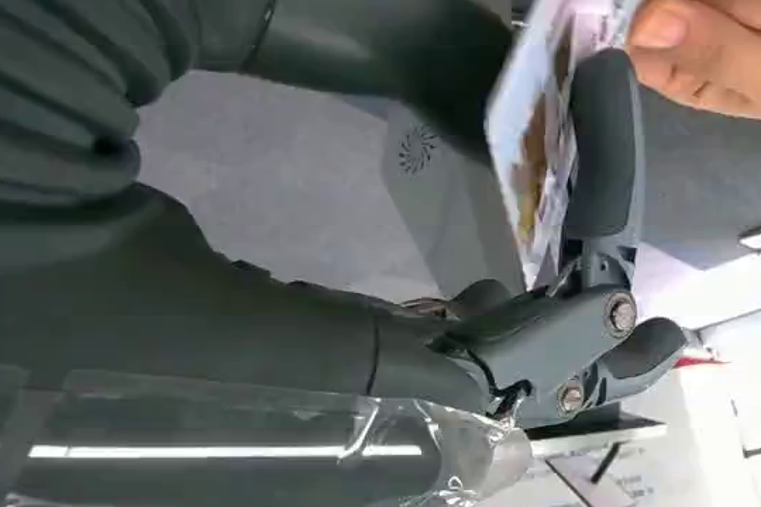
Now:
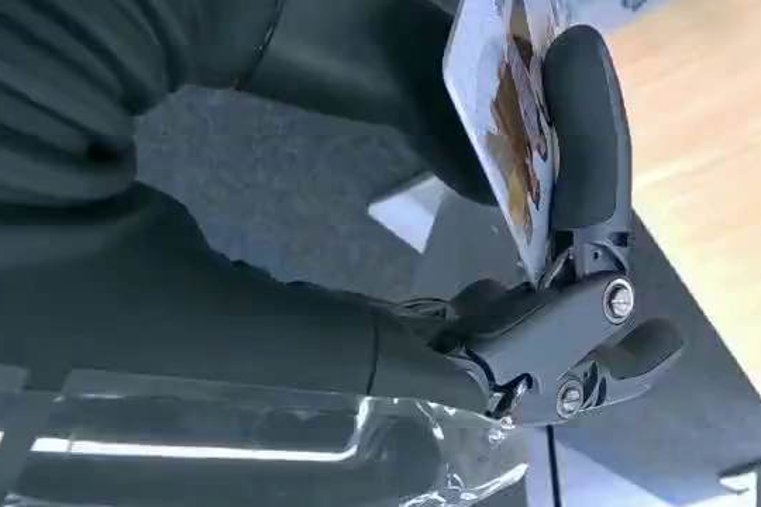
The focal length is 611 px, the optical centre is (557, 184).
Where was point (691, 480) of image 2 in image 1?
[714, 243]
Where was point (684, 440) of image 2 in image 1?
[704, 204]
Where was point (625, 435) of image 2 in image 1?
[647, 204]
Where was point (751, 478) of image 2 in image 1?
out of view
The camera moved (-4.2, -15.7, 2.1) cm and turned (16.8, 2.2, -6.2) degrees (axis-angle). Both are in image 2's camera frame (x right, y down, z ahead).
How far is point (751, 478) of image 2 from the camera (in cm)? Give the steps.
Same point in image 1: out of view, so can't triangulate
Depth ≈ 324.6 cm
